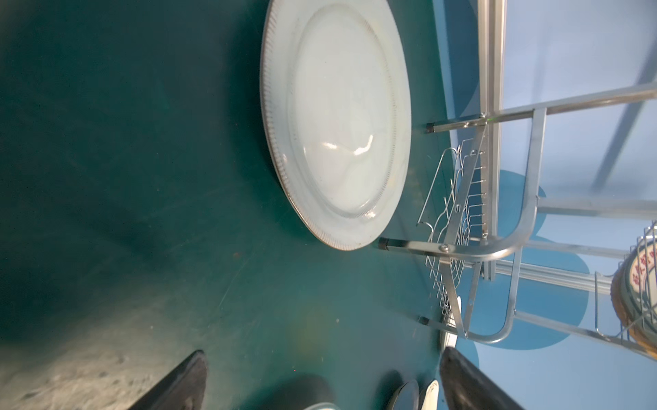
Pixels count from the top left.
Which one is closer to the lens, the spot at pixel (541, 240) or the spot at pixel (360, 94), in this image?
spot at pixel (360, 94)
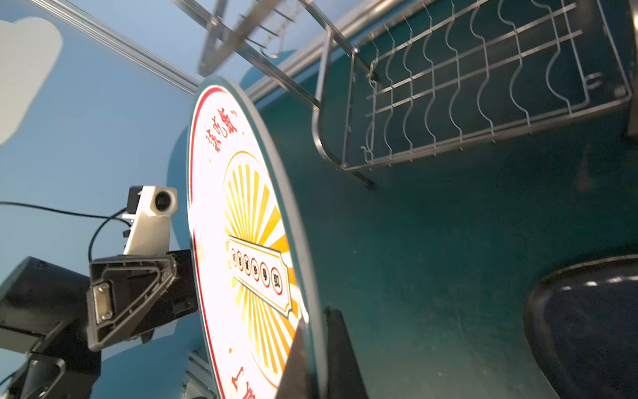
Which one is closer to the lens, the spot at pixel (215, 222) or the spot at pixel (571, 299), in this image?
spot at pixel (215, 222)
